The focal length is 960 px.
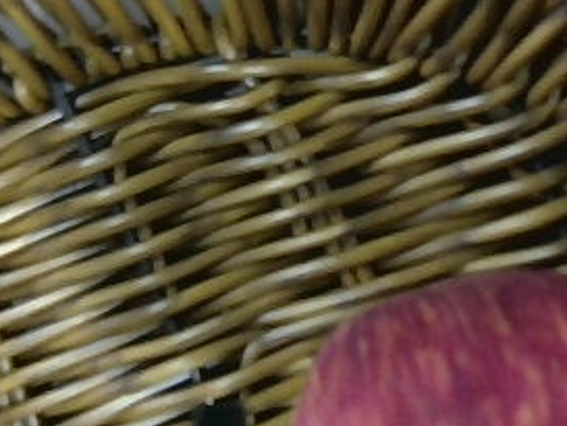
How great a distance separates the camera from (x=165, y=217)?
6.17 inches

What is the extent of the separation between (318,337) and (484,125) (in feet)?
0.14

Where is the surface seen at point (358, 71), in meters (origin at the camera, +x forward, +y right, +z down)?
(0.147, 0.011, -0.022)

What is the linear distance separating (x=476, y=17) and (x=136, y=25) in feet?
0.17

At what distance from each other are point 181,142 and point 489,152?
0.156 feet

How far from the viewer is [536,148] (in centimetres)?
14.4

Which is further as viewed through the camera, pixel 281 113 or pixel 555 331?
pixel 281 113

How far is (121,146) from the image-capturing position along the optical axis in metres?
0.15

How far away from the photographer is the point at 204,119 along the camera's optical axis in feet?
0.50

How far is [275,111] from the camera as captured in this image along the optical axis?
15.0 cm

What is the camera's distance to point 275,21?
147mm

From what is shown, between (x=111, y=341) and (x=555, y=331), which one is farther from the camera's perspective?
(x=111, y=341)

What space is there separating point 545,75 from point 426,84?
0.02 meters

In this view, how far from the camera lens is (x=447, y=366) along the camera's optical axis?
11.0 cm

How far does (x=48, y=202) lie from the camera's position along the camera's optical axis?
0.16m

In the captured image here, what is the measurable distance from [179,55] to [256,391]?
2.20 inches

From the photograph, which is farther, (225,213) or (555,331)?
(225,213)

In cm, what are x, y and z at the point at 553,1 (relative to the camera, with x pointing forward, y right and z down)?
(13.1, 3.8, -3.0)

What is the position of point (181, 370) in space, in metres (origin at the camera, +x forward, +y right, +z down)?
(0.160, -0.016, 0.025)

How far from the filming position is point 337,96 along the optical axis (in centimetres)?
14.8

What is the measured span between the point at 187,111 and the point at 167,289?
0.03m
